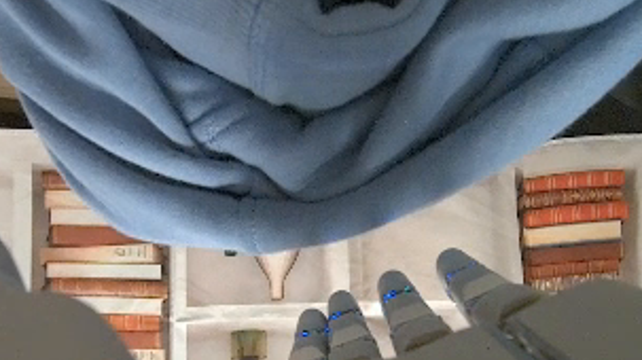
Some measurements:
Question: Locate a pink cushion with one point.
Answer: not in view

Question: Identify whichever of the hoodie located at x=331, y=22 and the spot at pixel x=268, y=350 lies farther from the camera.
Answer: spot at pixel x=268, y=350

